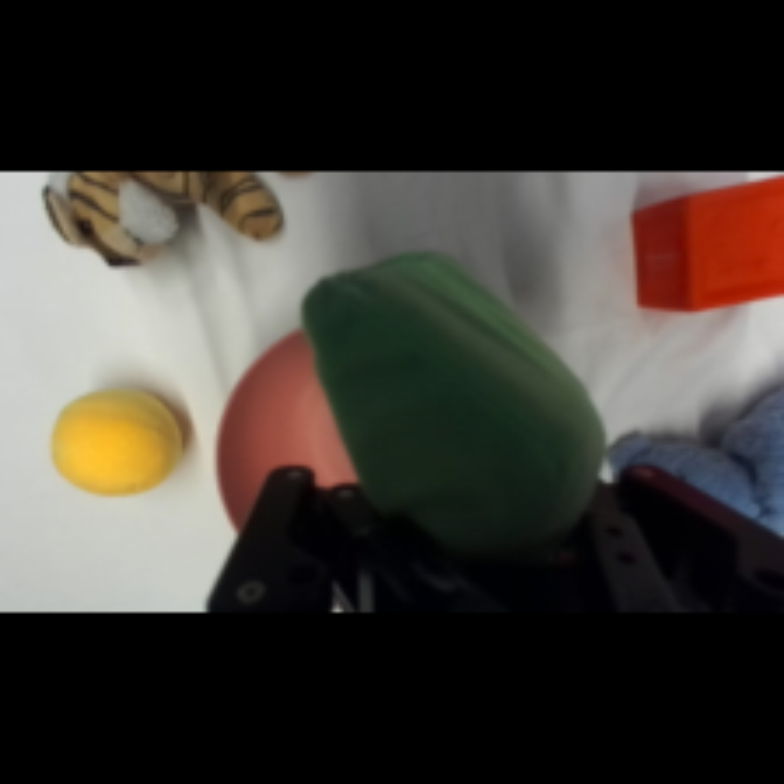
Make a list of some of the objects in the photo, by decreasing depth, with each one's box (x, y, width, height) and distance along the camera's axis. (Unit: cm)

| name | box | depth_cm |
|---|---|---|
| pink bowl | [217, 332, 140, 196] | 25.1 |
| yellow ball | [52, 388, 130, 109] | 23.5 |
| blue cloth | [609, 388, 175, 148] | 23.0 |
| tiger plush toy | [46, 172, 238, 94] | 20.9 |
| red plastic box | [634, 178, 150, 134] | 20.1 |

